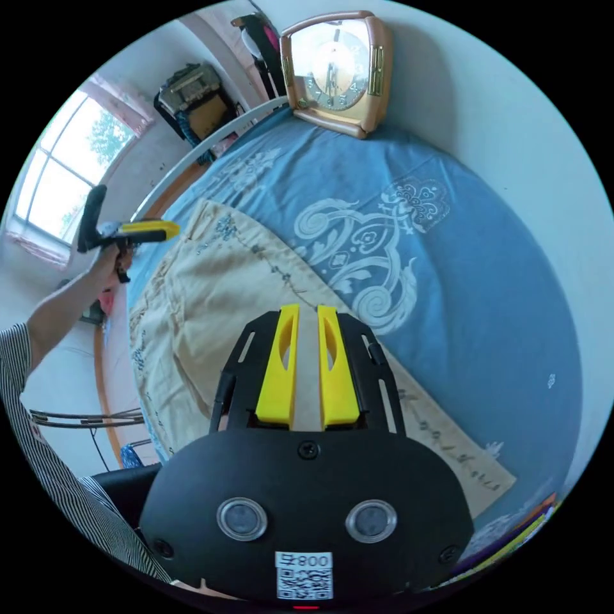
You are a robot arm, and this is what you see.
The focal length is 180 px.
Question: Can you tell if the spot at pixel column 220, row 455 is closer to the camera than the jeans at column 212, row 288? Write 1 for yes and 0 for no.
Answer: 1

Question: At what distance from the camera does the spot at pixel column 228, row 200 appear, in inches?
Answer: 12.9 inches

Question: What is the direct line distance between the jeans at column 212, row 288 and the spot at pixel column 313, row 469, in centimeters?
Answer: 29.9 centimeters

